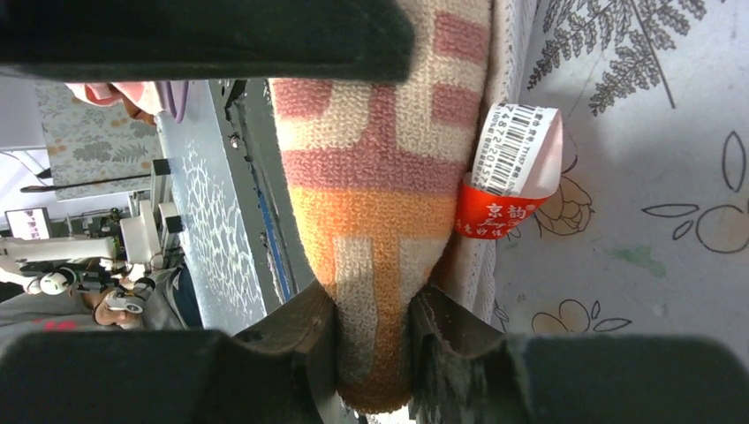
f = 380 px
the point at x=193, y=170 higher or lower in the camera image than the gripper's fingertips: Higher
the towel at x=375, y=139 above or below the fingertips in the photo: Above
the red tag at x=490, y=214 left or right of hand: Right
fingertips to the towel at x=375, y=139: 7.3 centimeters
